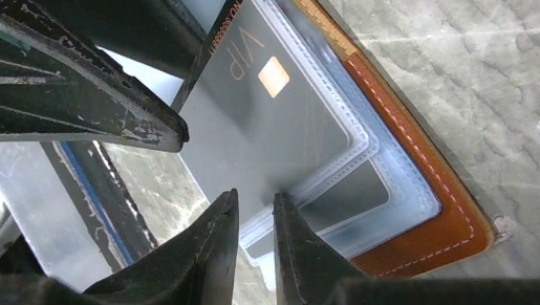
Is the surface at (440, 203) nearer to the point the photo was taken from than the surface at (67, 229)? yes
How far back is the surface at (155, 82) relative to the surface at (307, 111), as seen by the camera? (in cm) 4.9 centimeters more distance.
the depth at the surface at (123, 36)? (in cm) That's 14.6 centimeters.
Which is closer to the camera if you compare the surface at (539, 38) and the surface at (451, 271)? The surface at (539, 38), it seems.
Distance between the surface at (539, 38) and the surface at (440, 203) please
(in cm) Close to 4.5 centimeters.
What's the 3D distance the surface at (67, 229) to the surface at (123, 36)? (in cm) Straight line: 35.7 centimeters.
